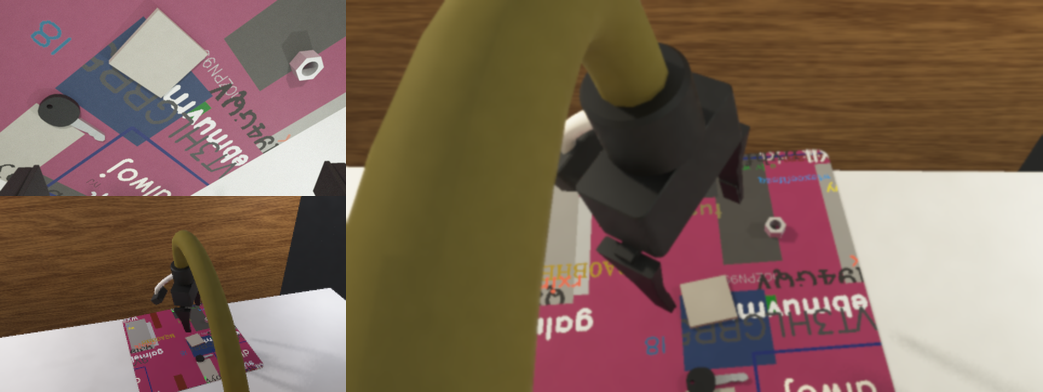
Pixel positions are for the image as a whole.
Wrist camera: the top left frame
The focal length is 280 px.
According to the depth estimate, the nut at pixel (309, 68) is 21.6 cm from the camera.
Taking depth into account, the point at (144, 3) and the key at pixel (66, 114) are 9.6 cm apart.
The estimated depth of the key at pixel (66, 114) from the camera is 20.1 cm.
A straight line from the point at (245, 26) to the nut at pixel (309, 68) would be 6.8 cm long.
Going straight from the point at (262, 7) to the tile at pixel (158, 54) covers 7.3 cm.
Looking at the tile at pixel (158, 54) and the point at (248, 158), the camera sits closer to the tile at pixel (158, 54).
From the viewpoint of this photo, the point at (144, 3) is 16.5 cm away.
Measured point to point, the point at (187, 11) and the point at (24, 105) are 12.6 cm apart.
